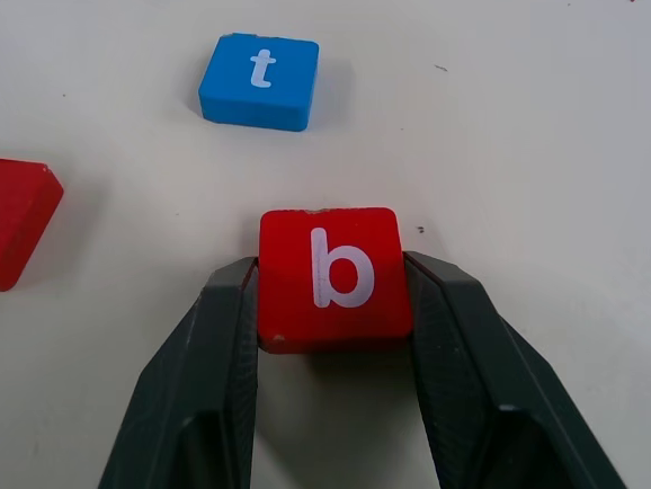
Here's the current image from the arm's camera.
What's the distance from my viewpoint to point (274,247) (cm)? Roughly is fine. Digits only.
10
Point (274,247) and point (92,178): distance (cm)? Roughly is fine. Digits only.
6
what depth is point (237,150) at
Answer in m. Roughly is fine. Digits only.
0.12
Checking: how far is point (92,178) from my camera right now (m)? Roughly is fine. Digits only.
0.12
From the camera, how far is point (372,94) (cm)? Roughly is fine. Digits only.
14
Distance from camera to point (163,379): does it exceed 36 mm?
yes
